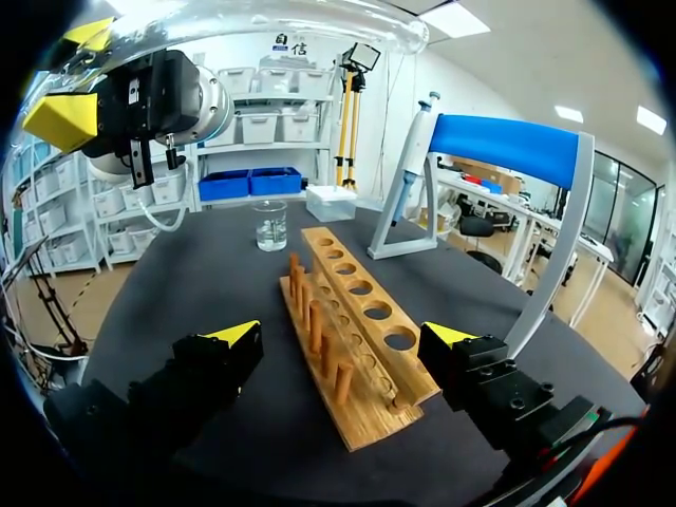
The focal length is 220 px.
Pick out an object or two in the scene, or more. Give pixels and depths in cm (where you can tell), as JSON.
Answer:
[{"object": "pipette", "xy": [411, 158], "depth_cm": 30.0}, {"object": "beaker", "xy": [270, 223]}, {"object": "tube", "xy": [264, 26]}, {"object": "wooden rack", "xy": [360, 317], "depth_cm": 15.1}]

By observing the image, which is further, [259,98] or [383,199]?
[383,199]

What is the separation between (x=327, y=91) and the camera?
151.9 centimetres

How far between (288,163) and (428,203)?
6.792ft

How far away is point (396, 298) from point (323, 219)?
12.50 inches

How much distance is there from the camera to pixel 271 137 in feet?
4.889

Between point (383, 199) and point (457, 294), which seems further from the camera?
point (383, 199)

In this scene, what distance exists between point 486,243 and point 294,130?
2680 millimetres

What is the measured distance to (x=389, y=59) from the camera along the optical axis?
6.473 ft

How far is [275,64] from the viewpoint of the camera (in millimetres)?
1607

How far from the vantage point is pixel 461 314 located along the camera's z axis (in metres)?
0.271

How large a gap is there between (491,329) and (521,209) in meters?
1.554

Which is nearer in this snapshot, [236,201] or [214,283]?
[214,283]

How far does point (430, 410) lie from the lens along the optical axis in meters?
0.150

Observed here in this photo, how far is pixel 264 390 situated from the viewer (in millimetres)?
165

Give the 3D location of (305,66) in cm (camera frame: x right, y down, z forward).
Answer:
(-38.1, -187.3, 172.1)

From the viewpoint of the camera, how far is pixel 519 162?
0.178 meters

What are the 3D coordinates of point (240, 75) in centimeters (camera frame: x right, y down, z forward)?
(-77.5, -129.8, 117.9)
